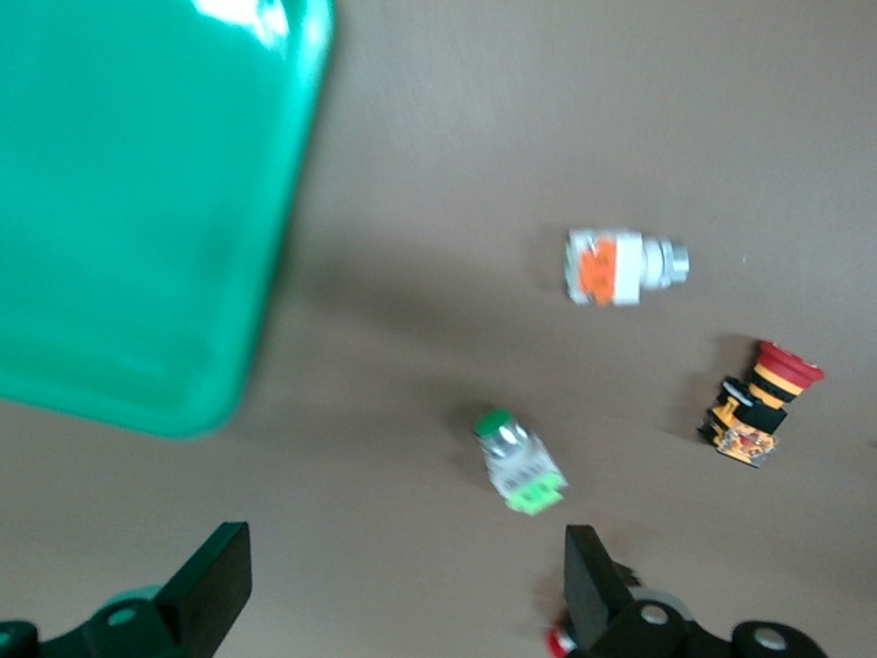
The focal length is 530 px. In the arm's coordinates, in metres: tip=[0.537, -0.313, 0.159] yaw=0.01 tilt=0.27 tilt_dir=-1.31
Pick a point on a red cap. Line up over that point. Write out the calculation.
Red cap: pixel (781, 362)
Where the gripper would land: (406, 344)
Gap right in the image: about 0.229 m
Gap up in the image: about -0.014 m
Image right, in the arm's axes = (cos(yaw), sin(yaw)) = (cos(0.01), sin(0.01)) = (1.000, 0.010)
Image up, in the arm's axes = (-sin(yaw), cos(yaw)) = (-0.010, 1.000)
Move = gap right * image right + gap up * image up = 0.229 * (1.000, 0.010) + (-0.014) * (-0.010, 1.000) = (0.229, -0.012) m
New position = tip + move = (0.537, -0.313) + (0.229, -0.012) = (0.766, -0.325) m
Distance to move = sqrt(0.229^2 + (-0.012)^2) = 0.229 m
Lined up before the move (within 0.02 m)? 0.229 >= 0.02, so no
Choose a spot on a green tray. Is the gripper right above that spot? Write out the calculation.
Green tray: pixel (156, 115)
Where the gripper would land: (406, 344)
Gap right in the image: about -0.124 m
Gap up in the image: about 0.131 m
Image right, in the arm's axes = (cos(yaw), sin(yaw)) = (cos(0.01), sin(0.01)) = (1.000, 0.010)
Image up, in the arm's axes = (-sin(yaw), cos(yaw)) = (-0.010, 1.000)
Move = gap right * image right + gap up * image up = -0.124 * (1.000, 0.010) + 0.131 * (-0.010, 1.000) = (-0.125, 0.130) m
New position = tip + move = (0.537, -0.313) + (-0.125, 0.130) = (0.412, -0.183) m
Distance to move = sqrt((-0.125)^2 + 0.130^2) = 0.180 m
Lined up (within 0.02 m)? 0.180 >= 0.02, so no
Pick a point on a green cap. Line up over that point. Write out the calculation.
Green cap: pixel (488, 425)
Where the gripper would land: (406, 344)
Gap right in the image: about 0.049 m
Gap up in the image: about -0.050 m
Image right, in the arm's axes = (cos(yaw), sin(yaw)) = (cos(0.01), sin(0.01)) = (1.000, 0.010)
Image up, in the arm's axes = (-sin(yaw), cos(yaw)) = (-0.010, 1.000)
Move = gap right * image right + gap up * image up = 0.049 * (1.000, 0.010) + (-0.050) * (-0.010, 1.000) = (0.050, -0.050) m
New position = tip + move = (0.537, -0.313) + (0.050, -0.050) = (0.587, -0.363) m
Distance to move = sqrt(0.050^2 + (-0.050)^2) = 0.071 m
Lined up before the move (within 0.02 m)? 0.071 >= 0.02, so no
